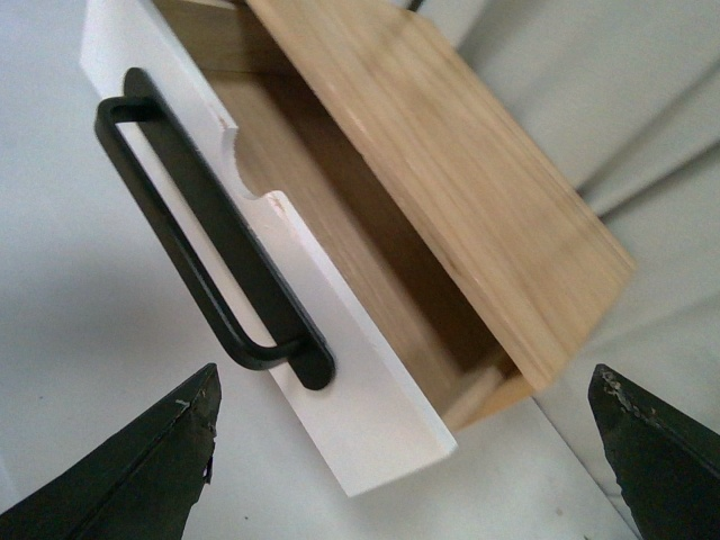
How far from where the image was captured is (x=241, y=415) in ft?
1.131

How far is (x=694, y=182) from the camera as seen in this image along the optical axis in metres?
0.387

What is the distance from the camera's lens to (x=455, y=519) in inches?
15.72

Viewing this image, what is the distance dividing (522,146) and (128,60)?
337mm

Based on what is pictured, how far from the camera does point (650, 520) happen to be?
8.2cm

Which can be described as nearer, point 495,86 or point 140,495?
point 140,495

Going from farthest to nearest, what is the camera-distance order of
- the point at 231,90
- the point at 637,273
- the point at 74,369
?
the point at 637,273 → the point at 231,90 → the point at 74,369

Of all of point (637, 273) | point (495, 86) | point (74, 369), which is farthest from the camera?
point (495, 86)

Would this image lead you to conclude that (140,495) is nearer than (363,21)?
Yes

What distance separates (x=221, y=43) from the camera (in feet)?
1.090

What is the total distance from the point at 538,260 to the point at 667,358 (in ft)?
0.840

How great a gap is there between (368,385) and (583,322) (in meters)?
0.165

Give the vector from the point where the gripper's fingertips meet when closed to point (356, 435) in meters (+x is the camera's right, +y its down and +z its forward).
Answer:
(-0.010, 0.054, 0.112)

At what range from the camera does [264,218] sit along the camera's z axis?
21.2 cm

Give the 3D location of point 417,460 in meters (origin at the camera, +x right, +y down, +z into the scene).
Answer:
(0.025, 0.079, 0.191)

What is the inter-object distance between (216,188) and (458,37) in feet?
1.237

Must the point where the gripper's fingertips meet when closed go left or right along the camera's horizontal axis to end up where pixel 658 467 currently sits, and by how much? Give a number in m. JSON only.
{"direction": "right", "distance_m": 0.045}

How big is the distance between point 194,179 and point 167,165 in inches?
0.88

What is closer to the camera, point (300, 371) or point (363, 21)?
point (300, 371)

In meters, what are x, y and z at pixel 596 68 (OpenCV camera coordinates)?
(0.217, -0.191, 0.408)

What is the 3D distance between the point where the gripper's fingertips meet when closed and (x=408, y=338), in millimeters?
207

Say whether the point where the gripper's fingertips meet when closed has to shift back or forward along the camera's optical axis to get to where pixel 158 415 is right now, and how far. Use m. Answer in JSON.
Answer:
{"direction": "back", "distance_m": 0.021}

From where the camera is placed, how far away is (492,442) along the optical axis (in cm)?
47.9

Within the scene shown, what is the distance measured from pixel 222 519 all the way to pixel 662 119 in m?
0.465

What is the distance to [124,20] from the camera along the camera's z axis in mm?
246

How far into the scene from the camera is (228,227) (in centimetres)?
22.2

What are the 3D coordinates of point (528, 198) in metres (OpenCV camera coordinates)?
(0.134, -0.061, 0.357)
